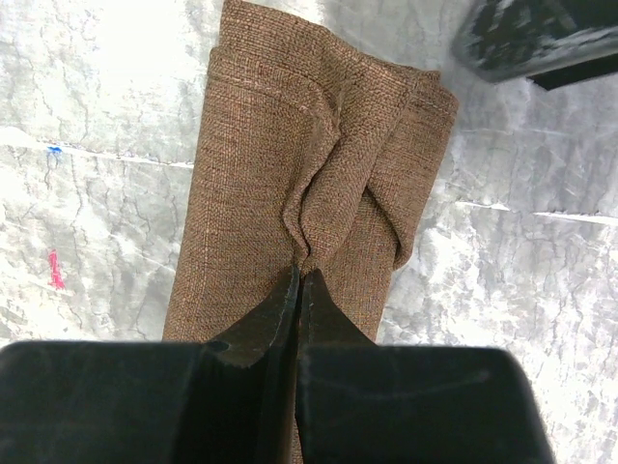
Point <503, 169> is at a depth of 16.7 cm.
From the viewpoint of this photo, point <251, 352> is 7.0 cm away.
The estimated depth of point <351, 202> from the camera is 13.6 cm.
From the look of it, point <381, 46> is 14.5 cm from the camera.
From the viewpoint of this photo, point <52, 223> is 14.1 cm away.
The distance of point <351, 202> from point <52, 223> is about 11.2 cm.
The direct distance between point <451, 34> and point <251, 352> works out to 14.2 cm.
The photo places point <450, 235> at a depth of 17.0 cm.
